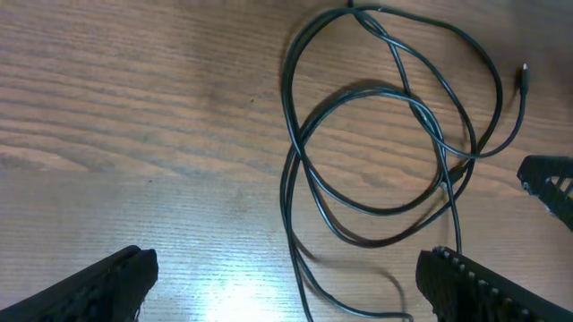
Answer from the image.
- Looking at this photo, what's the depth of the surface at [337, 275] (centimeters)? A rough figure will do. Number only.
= 29
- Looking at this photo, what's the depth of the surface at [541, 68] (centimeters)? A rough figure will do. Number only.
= 32
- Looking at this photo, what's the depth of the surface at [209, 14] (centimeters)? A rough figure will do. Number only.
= 25
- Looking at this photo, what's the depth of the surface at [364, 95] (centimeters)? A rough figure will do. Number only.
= 27
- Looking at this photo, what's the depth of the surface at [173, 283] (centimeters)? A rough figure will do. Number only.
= 25
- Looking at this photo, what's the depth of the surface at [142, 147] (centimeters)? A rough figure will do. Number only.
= 24
